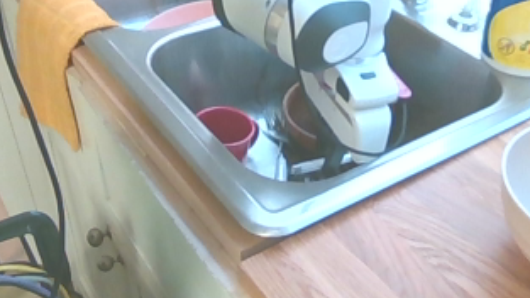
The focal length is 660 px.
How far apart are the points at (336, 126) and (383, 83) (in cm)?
10.1
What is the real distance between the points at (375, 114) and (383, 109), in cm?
1.4
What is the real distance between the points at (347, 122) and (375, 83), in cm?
6.7
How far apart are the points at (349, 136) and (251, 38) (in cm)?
18.2
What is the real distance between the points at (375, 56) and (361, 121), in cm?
8.1
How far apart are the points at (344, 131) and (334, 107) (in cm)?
3.7
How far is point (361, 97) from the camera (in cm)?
77.6
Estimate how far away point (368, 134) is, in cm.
79.8
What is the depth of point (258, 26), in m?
0.73
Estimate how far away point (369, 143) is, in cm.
80.6
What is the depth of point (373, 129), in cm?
79.8
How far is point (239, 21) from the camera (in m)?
0.75
